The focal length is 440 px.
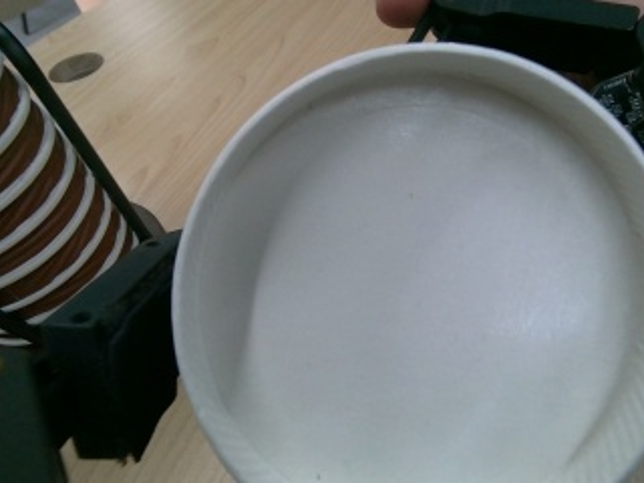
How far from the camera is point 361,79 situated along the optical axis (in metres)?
0.057

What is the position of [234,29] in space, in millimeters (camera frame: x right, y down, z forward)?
(-82, -200, 417)

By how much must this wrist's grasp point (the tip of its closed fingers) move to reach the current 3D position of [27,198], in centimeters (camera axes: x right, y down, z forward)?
(-12.6, -1.8, 5.8)

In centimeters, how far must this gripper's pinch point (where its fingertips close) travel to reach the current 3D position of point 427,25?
6.7

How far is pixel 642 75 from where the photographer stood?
0.087m

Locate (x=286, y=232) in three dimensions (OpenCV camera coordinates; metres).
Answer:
(-0.005, -0.001, 0.066)

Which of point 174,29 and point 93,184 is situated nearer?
point 93,184

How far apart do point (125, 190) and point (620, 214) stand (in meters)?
0.296

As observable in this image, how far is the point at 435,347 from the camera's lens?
0.067 meters

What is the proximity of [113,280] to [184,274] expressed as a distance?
0.062ft

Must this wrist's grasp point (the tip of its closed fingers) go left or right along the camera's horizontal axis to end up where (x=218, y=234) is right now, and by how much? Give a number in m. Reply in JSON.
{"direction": "left", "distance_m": 0.033}

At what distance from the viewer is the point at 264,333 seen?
0.066m

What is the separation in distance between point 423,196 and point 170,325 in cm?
4.9

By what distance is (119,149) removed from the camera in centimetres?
32.4

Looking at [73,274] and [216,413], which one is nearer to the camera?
[216,413]

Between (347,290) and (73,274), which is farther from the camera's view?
(73,274)

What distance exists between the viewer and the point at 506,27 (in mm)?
112

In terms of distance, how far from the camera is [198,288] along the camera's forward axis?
6.3cm

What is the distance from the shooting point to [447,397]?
0.067 meters

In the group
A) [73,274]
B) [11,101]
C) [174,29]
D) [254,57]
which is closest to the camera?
[11,101]

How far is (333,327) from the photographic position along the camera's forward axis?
0.065 metres

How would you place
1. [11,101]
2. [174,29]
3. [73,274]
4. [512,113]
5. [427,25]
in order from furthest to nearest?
1. [174,29]
2. [73,274]
3. [11,101]
4. [427,25]
5. [512,113]

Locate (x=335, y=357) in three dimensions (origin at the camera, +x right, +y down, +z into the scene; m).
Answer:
(0.002, 0.017, 0.065)

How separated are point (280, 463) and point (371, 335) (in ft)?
0.071

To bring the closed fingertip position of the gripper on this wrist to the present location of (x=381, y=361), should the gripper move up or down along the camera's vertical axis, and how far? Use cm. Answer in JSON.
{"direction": "down", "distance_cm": 1.7}

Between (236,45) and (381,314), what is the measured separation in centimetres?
39.2

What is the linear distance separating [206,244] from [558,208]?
4.8 cm
